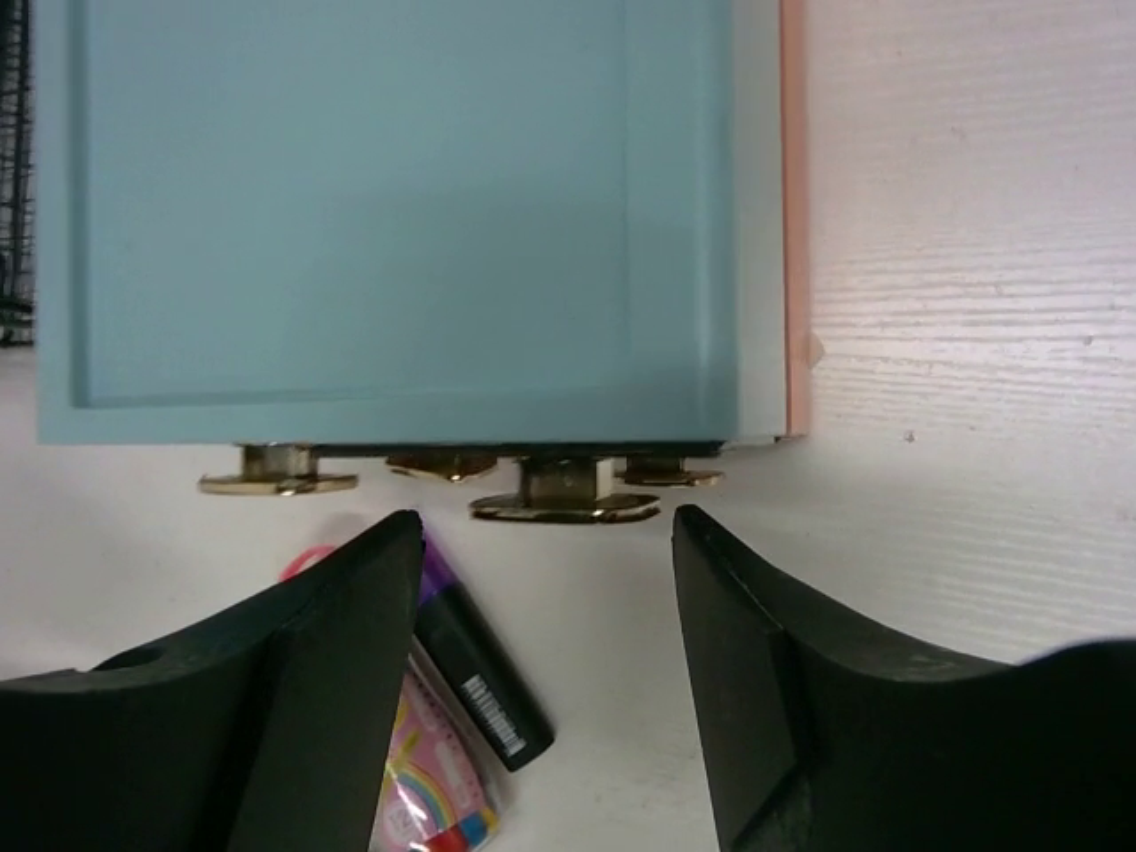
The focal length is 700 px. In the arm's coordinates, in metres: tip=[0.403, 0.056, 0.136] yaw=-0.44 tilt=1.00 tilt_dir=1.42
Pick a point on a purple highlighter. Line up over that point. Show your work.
Purple highlighter: at (458, 643)
Where the gripper would land: (546, 521)
Offset right in the image ≈ -0.088 m
Offset up in the image ≈ -0.055 m
Image right, in the arm's axes = (cos(yaw), sin(yaw)) = (cos(-0.44), sin(-0.44)) = (0.905, -0.426)
Image up, in the arm's axes = (-sin(yaw), cos(yaw)) = (0.426, 0.905)
Move = offset right · image right + offset up · image up = -0.088 · (0.905, -0.426) + (-0.055) · (0.426, 0.905) = (-0.103, -0.012) m
Goal = tip + move = (0.403, 0.056) + (-0.103, -0.012) = (0.300, 0.044) m
Length of the move = √((-0.103)² + (-0.012)²) = 0.104 m
Lined up before moving (within 0.02 m)? 0.104 ≥ 0.02, so no
